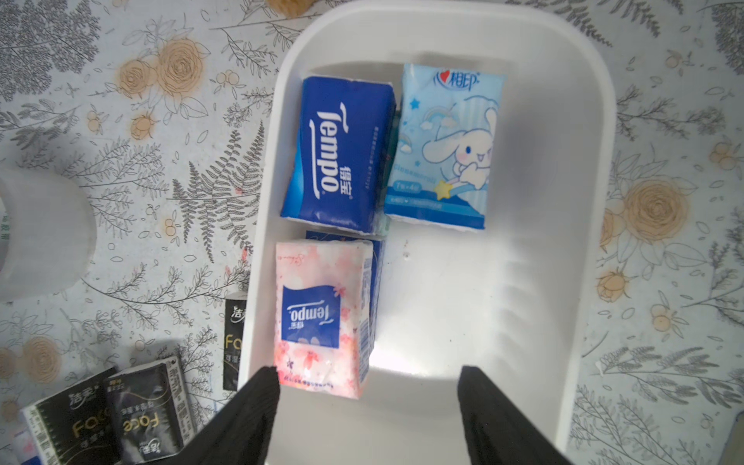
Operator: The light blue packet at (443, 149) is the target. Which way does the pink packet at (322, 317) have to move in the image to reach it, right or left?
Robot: right
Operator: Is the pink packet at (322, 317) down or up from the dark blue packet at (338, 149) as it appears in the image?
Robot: down
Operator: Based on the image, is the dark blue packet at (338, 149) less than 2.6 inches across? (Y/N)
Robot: Y
